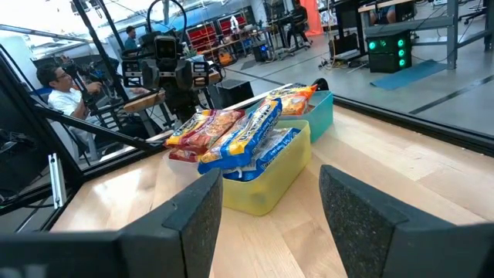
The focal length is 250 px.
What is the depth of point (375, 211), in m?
0.07
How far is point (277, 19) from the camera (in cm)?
467.1
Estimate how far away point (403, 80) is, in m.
2.90
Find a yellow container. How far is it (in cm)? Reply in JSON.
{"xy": [251, 197], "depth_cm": 34.6}
